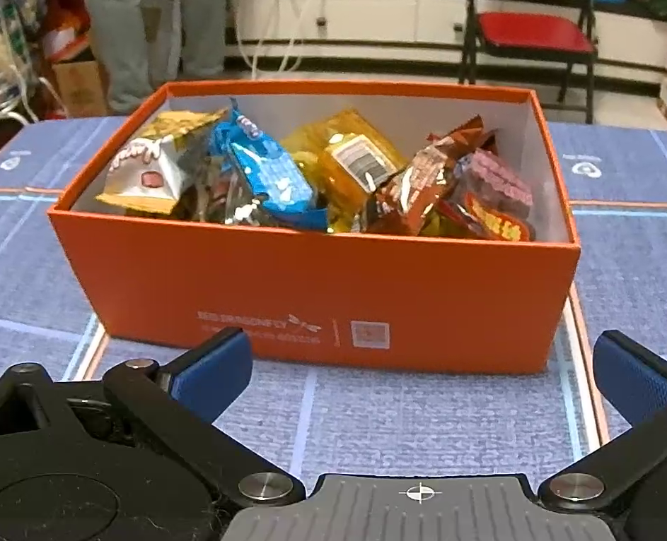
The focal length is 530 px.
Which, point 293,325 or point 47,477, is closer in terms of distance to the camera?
point 47,477

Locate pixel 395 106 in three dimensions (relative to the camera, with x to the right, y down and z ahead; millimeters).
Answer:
(42, -115, 359)

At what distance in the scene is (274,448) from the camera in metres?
0.268

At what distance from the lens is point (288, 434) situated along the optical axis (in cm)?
27.3

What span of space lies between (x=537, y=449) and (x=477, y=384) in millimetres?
51

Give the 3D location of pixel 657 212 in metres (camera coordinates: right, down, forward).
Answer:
(0.268, -0.044, 0.380)

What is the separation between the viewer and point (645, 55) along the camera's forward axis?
4.065ft

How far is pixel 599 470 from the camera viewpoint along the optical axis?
2.33 inches

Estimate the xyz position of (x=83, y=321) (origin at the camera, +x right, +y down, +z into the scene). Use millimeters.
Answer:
(-179, 39, 346)

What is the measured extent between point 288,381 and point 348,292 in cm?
7.6

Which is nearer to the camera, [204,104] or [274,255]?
[274,255]

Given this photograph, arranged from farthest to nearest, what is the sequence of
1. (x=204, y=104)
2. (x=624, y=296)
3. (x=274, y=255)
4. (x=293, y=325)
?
1. (x=204, y=104)
2. (x=624, y=296)
3. (x=293, y=325)
4. (x=274, y=255)

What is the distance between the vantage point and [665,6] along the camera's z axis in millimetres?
1113

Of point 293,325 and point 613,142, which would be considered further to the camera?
point 613,142

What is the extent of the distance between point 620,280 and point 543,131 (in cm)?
12.5

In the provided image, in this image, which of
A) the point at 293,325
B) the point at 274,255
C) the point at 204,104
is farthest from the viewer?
the point at 204,104

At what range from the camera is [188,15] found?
4.095 feet

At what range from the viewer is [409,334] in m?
0.271

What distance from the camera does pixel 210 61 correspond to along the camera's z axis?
1332 millimetres

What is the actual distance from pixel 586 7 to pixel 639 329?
3.671 ft

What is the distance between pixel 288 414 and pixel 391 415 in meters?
0.056

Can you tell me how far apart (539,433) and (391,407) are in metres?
0.081

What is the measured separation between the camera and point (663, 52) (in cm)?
121.6
